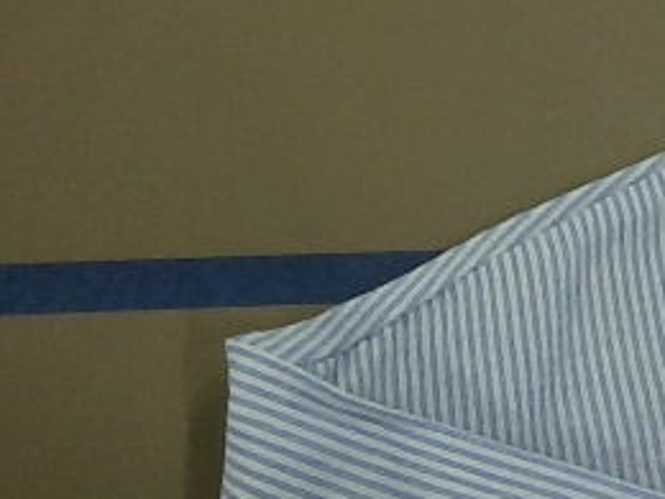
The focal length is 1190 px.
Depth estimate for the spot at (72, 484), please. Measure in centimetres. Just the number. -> 21.8
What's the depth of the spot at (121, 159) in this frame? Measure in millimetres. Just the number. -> 237
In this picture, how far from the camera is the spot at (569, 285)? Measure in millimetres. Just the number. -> 225
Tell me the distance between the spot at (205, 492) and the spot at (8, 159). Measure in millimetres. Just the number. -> 75
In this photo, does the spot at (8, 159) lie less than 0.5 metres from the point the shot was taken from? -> yes
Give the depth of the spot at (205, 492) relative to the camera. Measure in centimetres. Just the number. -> 21.8
